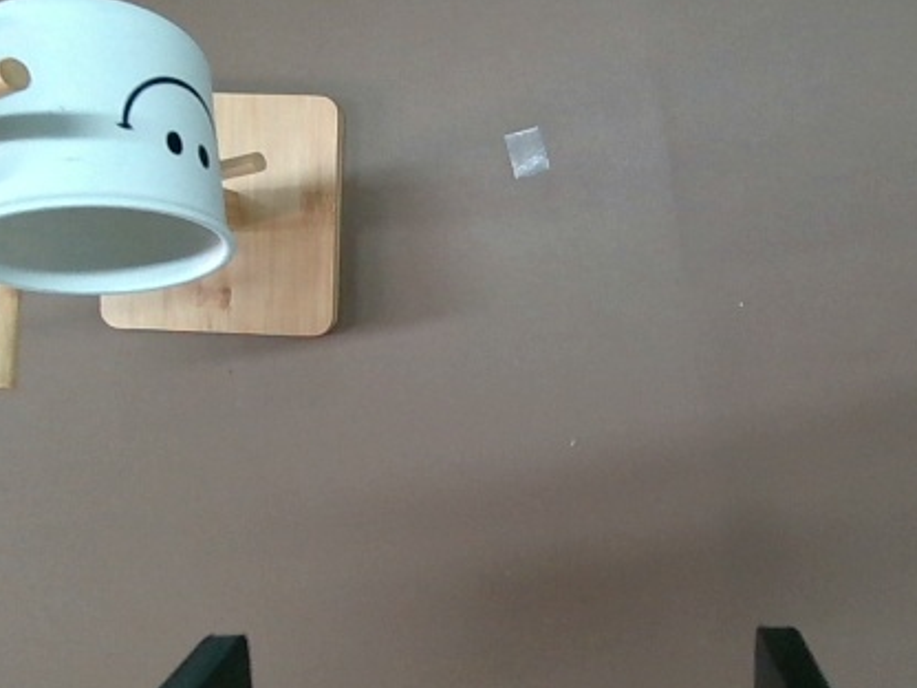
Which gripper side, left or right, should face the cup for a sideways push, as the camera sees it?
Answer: left
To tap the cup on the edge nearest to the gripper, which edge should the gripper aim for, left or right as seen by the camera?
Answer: right
